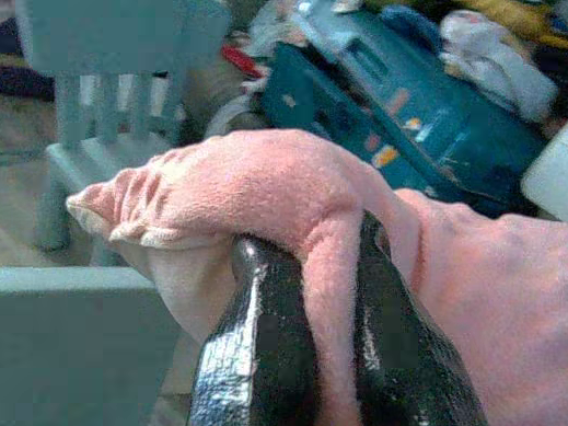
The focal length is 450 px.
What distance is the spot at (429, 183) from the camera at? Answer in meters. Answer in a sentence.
The spot at (429, 183) appears at a camera distance of 0.652 meters.

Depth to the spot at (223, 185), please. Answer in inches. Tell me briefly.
The spot at (223, 185) sits 3.7 inches from the camera.

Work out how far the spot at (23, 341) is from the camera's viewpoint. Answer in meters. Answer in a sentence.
The camera sees the spot at (23, 341) at a depth of 0.309 meters.

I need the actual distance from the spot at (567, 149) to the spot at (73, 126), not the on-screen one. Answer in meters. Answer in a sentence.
The actual distance between the spot at (567, 149) and the spot at (73, 126) is close to 0.911 meters.

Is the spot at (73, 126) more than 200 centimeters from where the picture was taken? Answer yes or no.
no

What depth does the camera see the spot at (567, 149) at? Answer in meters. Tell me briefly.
The spot at (567, 149) sits 0.597 meters from the camera.

